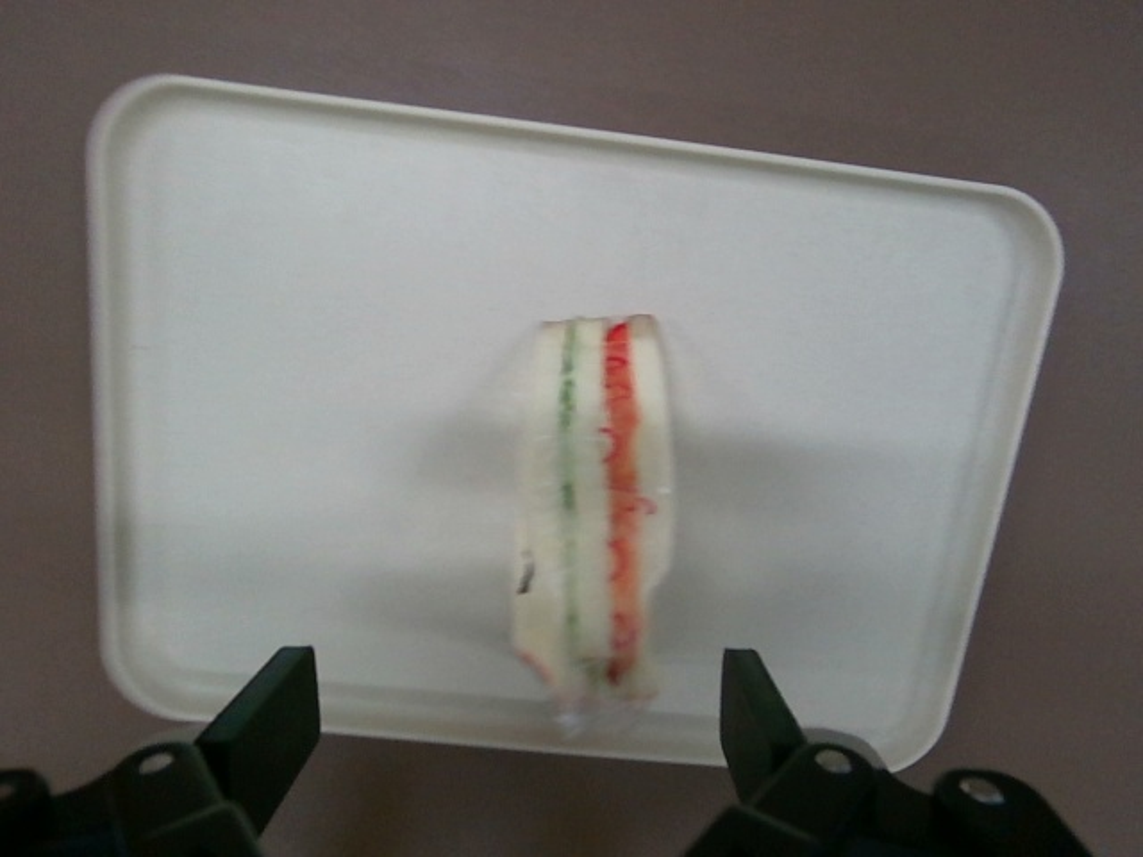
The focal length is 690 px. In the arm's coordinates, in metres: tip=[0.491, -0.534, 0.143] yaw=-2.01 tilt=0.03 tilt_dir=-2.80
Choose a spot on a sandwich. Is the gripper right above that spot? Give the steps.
Sandwich: at (597, 507)
Spot straight below the gripper: (533, 561)
Gap right in the picture: about 0.021 m
Gap up in the picture: about 0.016 m
Picture right, in the arm's axes = (cos(yaw), sin(yaw)) = (cos(-2.01), sin(-2.01)) = (-0.425, -0.905)
Picture up, in the arm's axes = (-sin(yaw), cos(yaw)) = (0.905, -0.425)
Move = gap right * picture right + gap up * picture up = 0.021 * (-0.425, -0.905) + 0.016 * (0.905, -0.425) = (0.006, -0.026) m
Goal = tip + move = (0.491, -0.534) + (0.006, -0.026) = (0.497, -0.560) m
Length of the move = sqrt(0.006^2 + (-0.026)^2) = 0.027 m
Lined up (within 0.02 m)? 0.027 >= 0.02, so no
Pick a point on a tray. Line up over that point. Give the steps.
Tray: at (270, 357)
Spot straight below the gripper: (533, 561)
Gap right in the picture: about -0.109 m
Gap up in the picture: about 0.063 m
Picture right, in the arm's axes = (cos(yaw), sin(yaw)) = (cos(-2.01), sin(-2.01)) = (-0.425, -0.905)
Picture up, in the arm's axes = (-sin(yaw), cos(yaw)) = (0.905, -0.425)
Move = gap right * picture right + gap up * picture up = -0.109 * (-0.425, -0.905) + 0.063 * (0.905, -0.425) = (0.103, 0.072) m
Goal = tip + move = (0.491, -0.534) + (0.103, 0.072) = (0.594, -0.462) m
Length of the move = sqrt(0.103^2 + 0.072^2) = 0.126 m
Lined up before moving (within 0.02 m)? 0.126 >= 0.02, so no
